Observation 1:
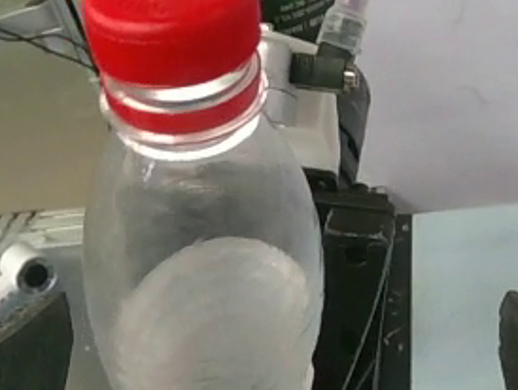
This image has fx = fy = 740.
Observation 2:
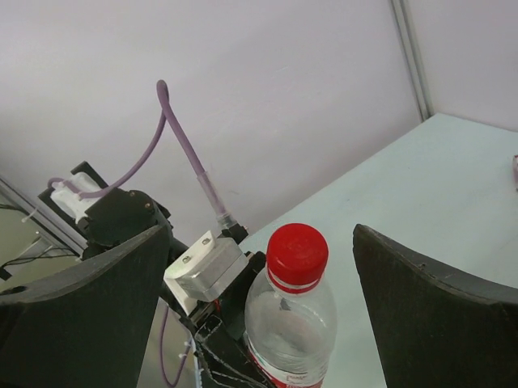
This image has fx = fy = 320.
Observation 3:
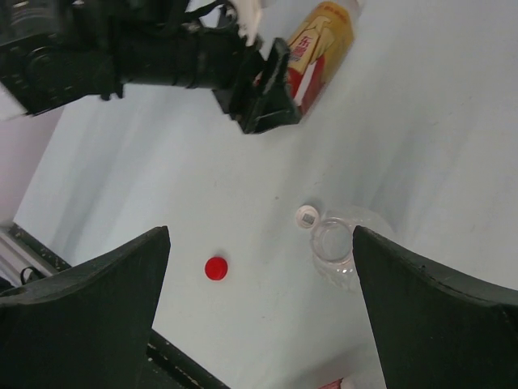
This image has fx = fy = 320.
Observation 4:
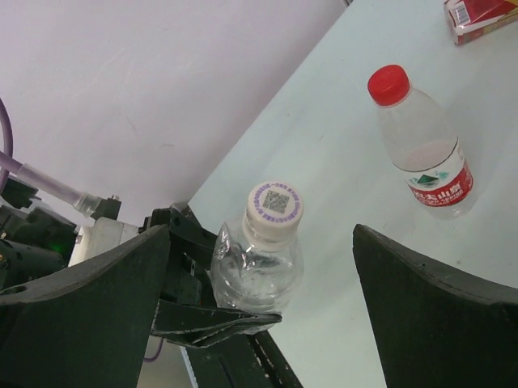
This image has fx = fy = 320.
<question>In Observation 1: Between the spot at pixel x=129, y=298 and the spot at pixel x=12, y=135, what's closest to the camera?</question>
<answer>The spot at pixel x=129, y=298</answer>
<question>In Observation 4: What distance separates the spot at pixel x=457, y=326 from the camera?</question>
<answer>69 mm</answer>
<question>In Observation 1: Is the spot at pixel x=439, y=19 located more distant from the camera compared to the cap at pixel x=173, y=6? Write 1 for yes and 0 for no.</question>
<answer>1</answer>
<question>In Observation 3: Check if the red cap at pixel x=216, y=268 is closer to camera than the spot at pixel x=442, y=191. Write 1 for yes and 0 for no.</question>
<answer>0</answer>
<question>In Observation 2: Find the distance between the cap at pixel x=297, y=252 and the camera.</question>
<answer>161 mm</answer>
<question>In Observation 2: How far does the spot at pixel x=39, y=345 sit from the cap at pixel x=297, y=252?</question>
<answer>116 mm</answer>
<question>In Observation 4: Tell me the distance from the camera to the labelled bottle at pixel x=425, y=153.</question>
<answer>299 mm</answer>
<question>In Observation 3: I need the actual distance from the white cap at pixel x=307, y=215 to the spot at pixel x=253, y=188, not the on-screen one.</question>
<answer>91 mm</answer>
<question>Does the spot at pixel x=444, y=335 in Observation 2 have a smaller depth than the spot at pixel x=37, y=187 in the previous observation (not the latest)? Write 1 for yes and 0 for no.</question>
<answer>1</answer>
